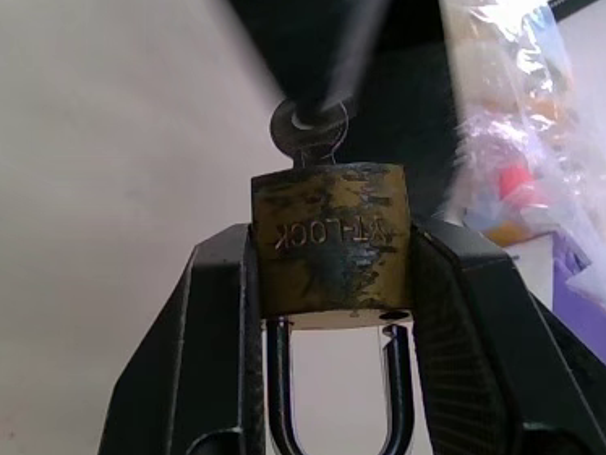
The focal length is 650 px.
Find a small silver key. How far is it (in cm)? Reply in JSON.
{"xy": [311, 133], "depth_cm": 10.2}
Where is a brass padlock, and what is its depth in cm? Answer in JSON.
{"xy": [328, 242], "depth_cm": 9.0}
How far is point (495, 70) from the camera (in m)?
0.468
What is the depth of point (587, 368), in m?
0.063
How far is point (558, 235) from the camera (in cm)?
38.3
